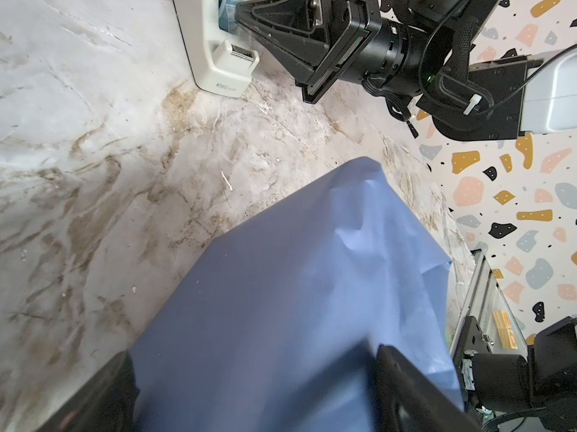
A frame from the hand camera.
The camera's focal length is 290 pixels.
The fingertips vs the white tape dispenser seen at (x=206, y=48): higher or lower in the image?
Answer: Lower
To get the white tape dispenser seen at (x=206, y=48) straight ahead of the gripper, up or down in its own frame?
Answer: Up
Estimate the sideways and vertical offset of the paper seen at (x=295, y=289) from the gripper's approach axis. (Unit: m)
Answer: Right by 0.013m, up by 0.027m
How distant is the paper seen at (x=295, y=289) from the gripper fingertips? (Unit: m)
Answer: 0.031m
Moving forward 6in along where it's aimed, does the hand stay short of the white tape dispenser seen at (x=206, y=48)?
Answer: Yes
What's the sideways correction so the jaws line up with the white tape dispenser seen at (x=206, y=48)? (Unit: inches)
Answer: Left by 1.5in
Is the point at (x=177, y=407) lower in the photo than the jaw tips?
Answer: Yes
